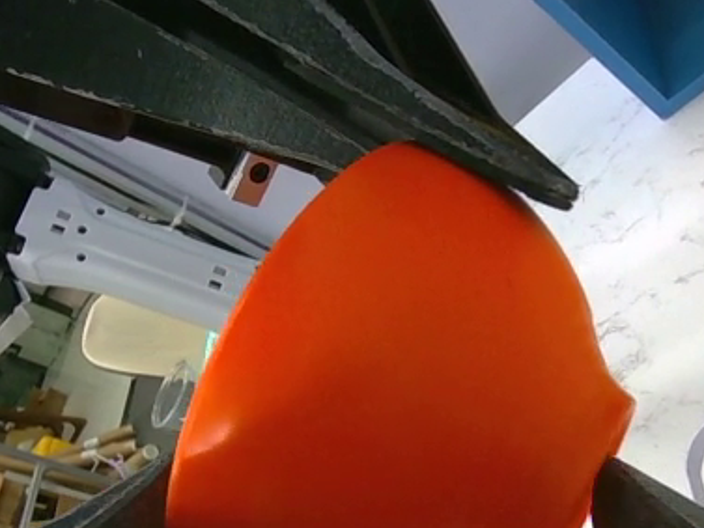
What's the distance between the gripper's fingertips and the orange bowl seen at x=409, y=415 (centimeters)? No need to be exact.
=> 4 centimeters
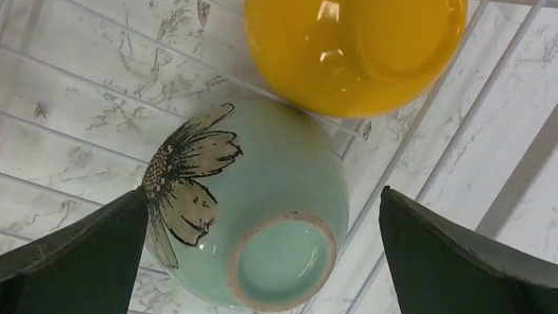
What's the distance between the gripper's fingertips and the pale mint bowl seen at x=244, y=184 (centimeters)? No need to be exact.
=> 3 centimeters
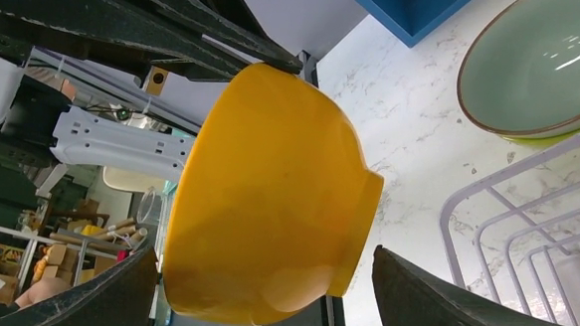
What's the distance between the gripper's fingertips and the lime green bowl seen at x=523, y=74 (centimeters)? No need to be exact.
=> 29 centimeters
